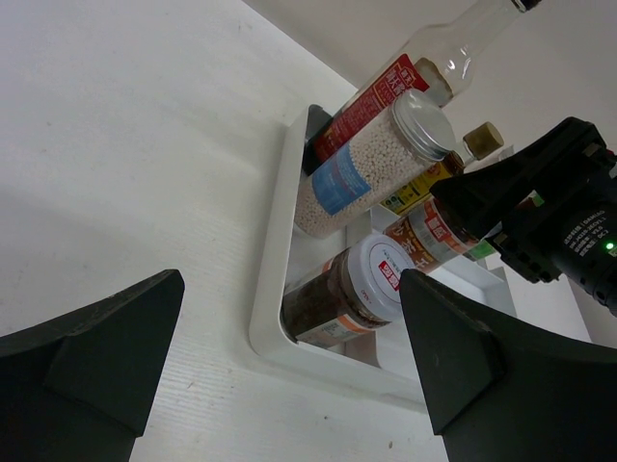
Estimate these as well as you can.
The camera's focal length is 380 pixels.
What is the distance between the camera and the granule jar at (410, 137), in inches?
Approx. 10.5 inches.
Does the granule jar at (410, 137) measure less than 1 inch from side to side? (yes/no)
No.
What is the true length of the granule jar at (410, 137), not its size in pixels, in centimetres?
Approx. 15.6 centimetres.
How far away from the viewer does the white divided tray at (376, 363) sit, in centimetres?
Approx. 29.3 centimetres.
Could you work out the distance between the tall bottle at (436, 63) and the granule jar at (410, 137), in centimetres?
Approx. 7.8 centimetres.
